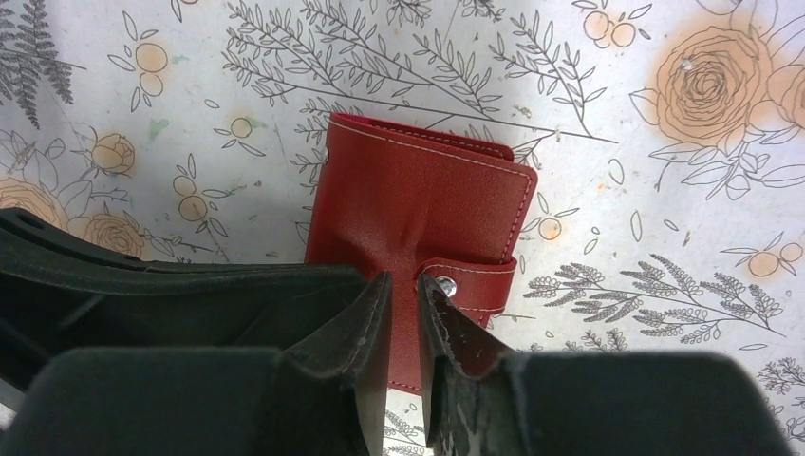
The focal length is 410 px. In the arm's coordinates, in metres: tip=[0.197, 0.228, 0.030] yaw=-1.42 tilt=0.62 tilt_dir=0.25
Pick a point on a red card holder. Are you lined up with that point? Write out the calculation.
Red card holder: pixel (426, 192)
Spot straight below the gripper: (406, 273)
Gap right in the image ≈ 0.008 m
Gap up in the image ≈ 0.032 m
Image right, in the arm's axes = (cos(yaw), sin(yaw)) = (cos(-1.42), sin(-1.42)) = (0.150, -0.989)
Image up, in the arm's axes = (-sin(yaw), cos(yaw)) = (0.989, 0.150)
Move = gap right × image right + gap up × image up = 0.008 × (0.150, -0.989) + 0.032 × (0.989, 0.150) = (0.033, -0.003) m
Target = tip + move = (0.197, 0.228) + (0.033, -0.003) = (0.230, 0.225) m
Length of the move = √(0.033² + (-0.003)²) = 0.033 m
Lined up (within 0.02 m)? 0.033 ≥ 0.02, so no
